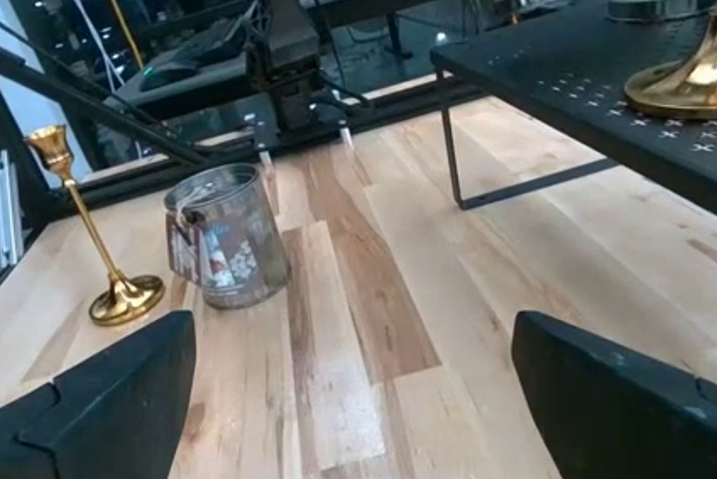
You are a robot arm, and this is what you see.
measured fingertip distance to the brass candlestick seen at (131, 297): 16 in
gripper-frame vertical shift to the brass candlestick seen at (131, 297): down: 6 in
